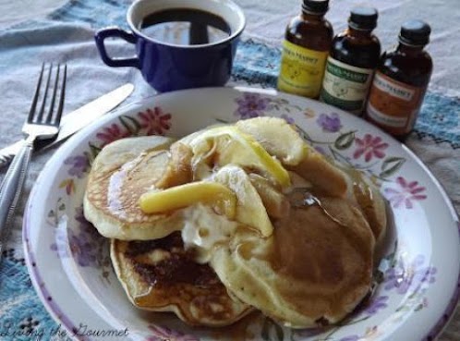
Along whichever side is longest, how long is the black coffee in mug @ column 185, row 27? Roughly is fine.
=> ~3 in
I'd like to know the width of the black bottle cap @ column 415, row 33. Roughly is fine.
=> ~1 in
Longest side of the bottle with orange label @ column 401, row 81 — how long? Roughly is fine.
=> ~4 in
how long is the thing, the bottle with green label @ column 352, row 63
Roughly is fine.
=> ~3 in
